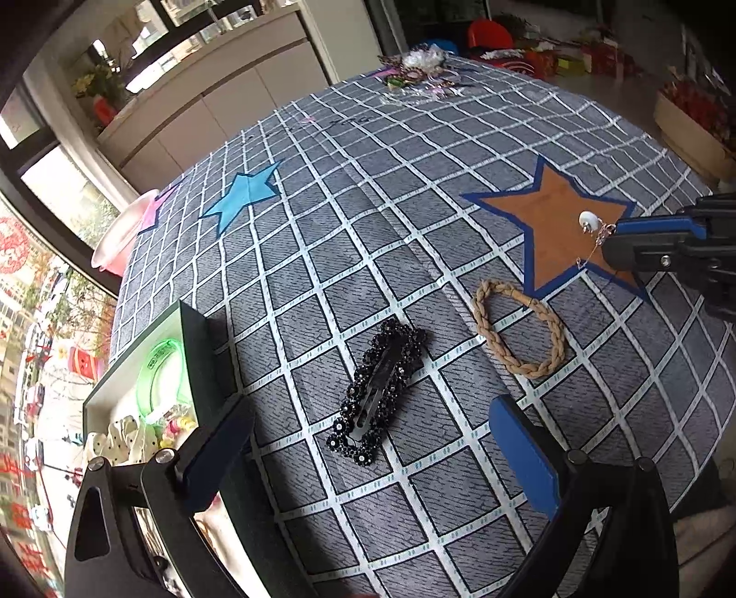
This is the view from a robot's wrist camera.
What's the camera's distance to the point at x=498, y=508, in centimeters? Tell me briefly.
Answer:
Maybe 10.6cm.
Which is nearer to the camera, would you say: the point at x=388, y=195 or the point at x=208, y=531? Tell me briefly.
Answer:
Pretty sure it's the point at x=208, y=531.
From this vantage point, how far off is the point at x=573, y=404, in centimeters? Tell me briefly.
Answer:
Close to 11.7cm.
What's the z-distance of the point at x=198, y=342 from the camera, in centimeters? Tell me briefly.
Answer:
It's roughly 18.2cm from the lens.
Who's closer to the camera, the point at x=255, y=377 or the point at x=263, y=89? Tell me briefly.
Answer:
The point at x=255, y=377, it seems.
